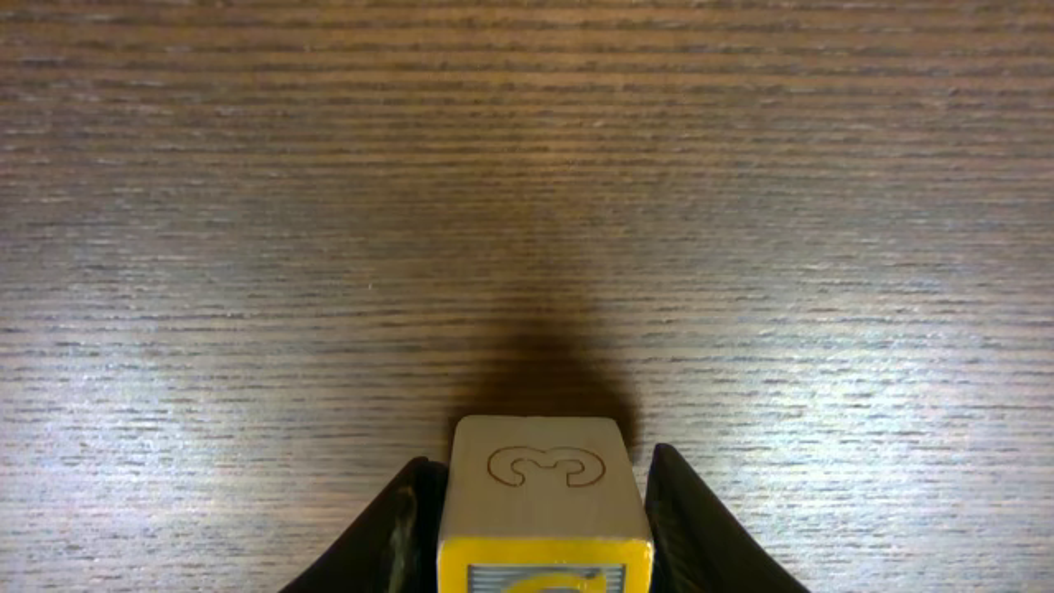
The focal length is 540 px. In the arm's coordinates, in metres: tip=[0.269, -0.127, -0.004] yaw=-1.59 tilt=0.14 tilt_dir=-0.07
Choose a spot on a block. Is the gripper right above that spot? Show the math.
Block: pixel (544, 532)
Where the gripper would land: (523, 486)
Offset right in the picture: about 0.003 m
Offset up in the picture: about 0.008 m (as if seen from straight overhead; perspective puts the point's pixel below the landing spot)
Picture right, in the arm's axes = (cos(yaw), sin(yaw)) = (cos(-1.59), sin(-1.59)) = (-0.019, -1.000)
Picture up, in the arm's axes = (-sin(yaw), cos(yaw)) = (1.000, -0.019)
Move = offset right * picture right + offset up * picture up = 0.003 * (-0.019, -1.000) + 0.008 * (1.000, -0.019) = (0.008, -0.003) m
Target = tip + move = (0.269, -0.127) + (0.008, -0.003) = (0.277, -0.130) m
Length of the move = sqrt(0.008^2 + (-0.003)^2) = 0.009 m
Lined up (within 0.02 m)? 0.009 < 0.02, so yes
